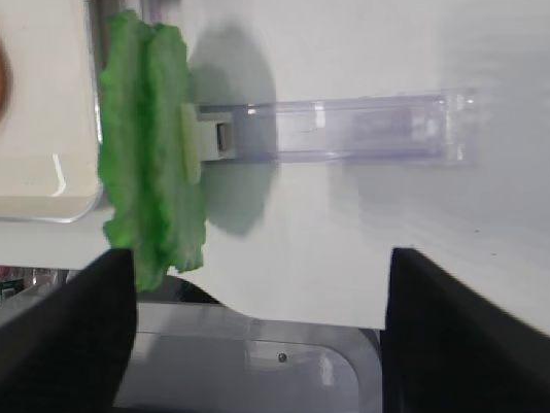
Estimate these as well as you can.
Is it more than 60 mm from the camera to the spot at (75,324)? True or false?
True.

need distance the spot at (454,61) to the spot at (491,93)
2.5 cm.

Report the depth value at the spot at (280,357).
57.0 cm.

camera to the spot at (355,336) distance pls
56.6 cm.

